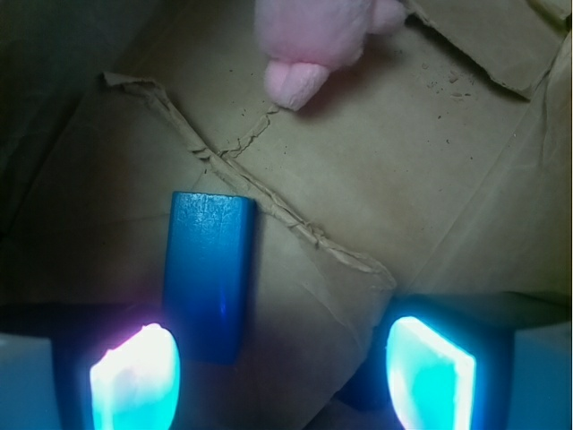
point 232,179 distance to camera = 0.13 meters.
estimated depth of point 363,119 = 0.13 meters.
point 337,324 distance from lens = 0.12 meters.
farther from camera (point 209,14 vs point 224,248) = Point 209,14.
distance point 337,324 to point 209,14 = 0.16 meters.
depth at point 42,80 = 0.12 meters.
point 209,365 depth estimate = 0.12 meters.
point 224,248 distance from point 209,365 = 0.05 meters.
